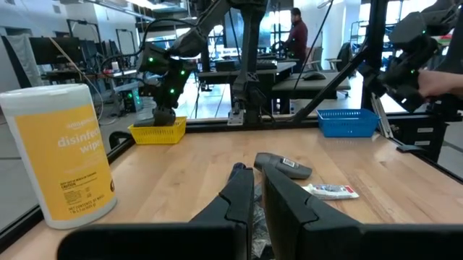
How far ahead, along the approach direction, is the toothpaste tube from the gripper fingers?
9.4 inches
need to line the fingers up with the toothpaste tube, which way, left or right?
right
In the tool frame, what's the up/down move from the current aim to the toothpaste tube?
down 6.7 inches
